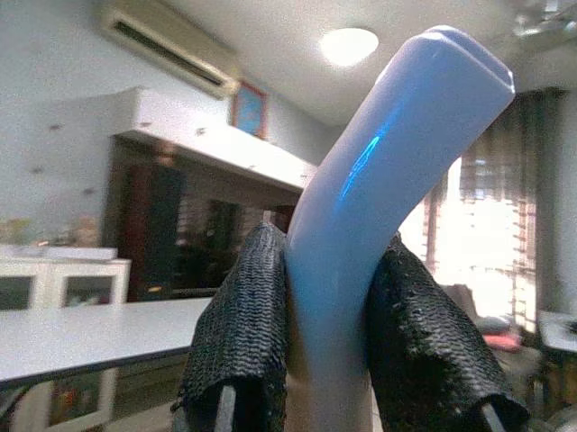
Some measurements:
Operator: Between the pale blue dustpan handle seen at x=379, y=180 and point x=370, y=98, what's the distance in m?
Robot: 0.022
